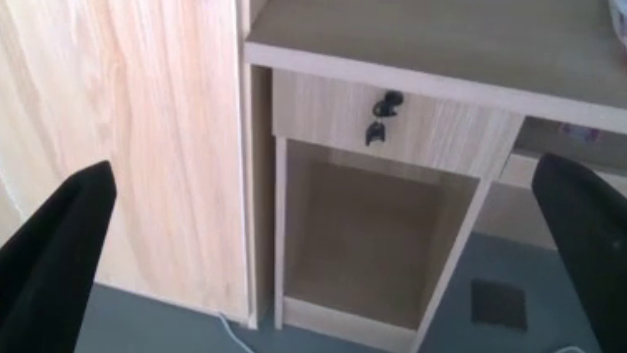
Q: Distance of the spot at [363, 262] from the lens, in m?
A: The depth is 1.10 metres.
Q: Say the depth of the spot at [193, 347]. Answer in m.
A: Roughly 1.07 metres from the viewpoint.
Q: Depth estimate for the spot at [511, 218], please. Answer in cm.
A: It's roughly 126 centimetres from the lens.
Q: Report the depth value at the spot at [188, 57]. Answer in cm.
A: Estimated at 65 centimetres.
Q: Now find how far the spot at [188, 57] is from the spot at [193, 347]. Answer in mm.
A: 646 millimetres or so.
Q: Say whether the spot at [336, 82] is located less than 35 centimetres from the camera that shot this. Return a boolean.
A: false
